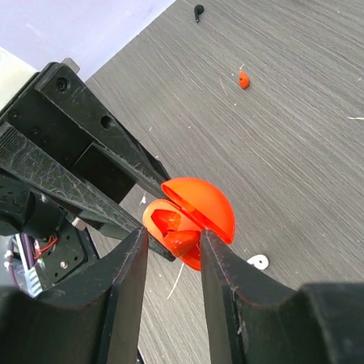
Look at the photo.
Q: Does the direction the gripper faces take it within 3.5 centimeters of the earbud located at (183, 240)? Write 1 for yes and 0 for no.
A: 1
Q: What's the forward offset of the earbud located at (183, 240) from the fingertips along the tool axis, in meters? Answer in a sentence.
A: Along the gripper's pointing direction, the earbud located at (183, 240) lies ahead of the fingertips by 0.007 meters.
